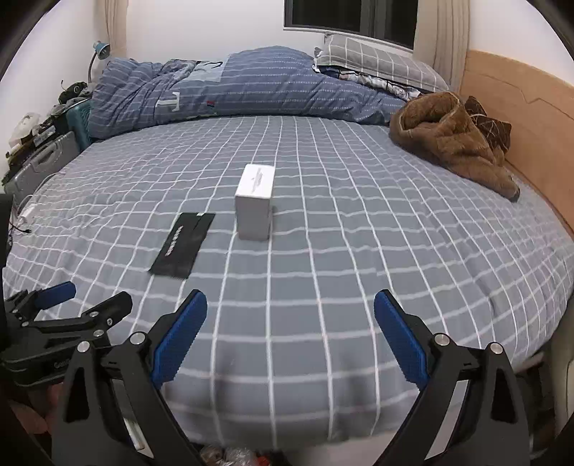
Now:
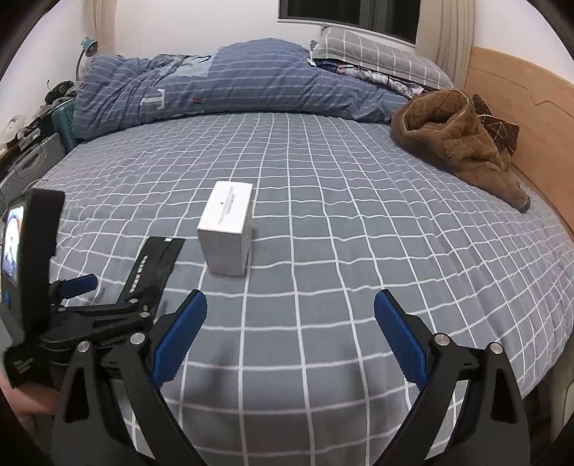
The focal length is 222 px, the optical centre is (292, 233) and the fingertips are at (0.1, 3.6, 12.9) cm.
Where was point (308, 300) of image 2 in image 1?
[321, 255]
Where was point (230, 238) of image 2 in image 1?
[261, 203]
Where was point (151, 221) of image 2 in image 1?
[181, 201]
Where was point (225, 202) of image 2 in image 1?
[255, 178]
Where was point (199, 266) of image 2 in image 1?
[229, 234]
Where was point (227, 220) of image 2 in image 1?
[258, 191]
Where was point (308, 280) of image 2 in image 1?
[320, 242]
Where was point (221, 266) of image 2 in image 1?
[249, 231]
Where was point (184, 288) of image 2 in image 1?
[218, 248]
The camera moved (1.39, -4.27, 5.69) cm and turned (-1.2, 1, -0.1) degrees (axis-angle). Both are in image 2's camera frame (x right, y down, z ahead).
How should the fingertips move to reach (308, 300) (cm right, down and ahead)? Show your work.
In image 1: (321, 255)
Lens distortion: small
Corrected for the turn = (321, 255) rotated by (1.2, -1, 0.1) degrees = (317, 250)
Parallax in y = 250 - 300 = -50 px
Pixels from centre = 250 - 233 = 17 px
Depth = (focal length * move down - pixels from centre * move ahead) / parallax = (222 * (-4.27) - 17 * 5.69) / (-50) = (-947.94 - 96.73) / (-50) = -1044.67 / (-50) = 20.9 cm
Right of the camera: about 1.5 cm
Down from the camera: about 6.5 cm
From the fingertips = (right, down, depth) - fingertips = (1.5, 6.5, 20.9) - (0.1, 3.6, 12.9) = (1.4, 2.9, 8.0) cm
Between the fingers? no
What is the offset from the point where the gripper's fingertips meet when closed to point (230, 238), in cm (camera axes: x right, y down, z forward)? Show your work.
In image 1: (261, 203)
Lens distortion: small
Corrected for the turn = (261, 203) rotated by (1.2, -1, 0.1) degrees = (257, 198)
Parallax in y = 198 - 238 = -40 px
Pixels from centre = 198 - 233 = -35 px
Depth = (focal length * move down - pixels from centre * move ahead) / parallax = (222 * (-4.27) - (-35) * 5.69) / (-40) = (-947.94 - (-199.15)) / (-40) = -748.79 / (-40) = 18.7 cm
Right of the camera: about -5.4 cm
Down from the camera: about 0.4 cm
From the fingertips = (right, down, depth) - fingertips = (-5.4, 0.4, 18.7) - (0.1, 3.6, 12.9) = (-5.5, -3.2, 5.8) cm
Between the fingers? no
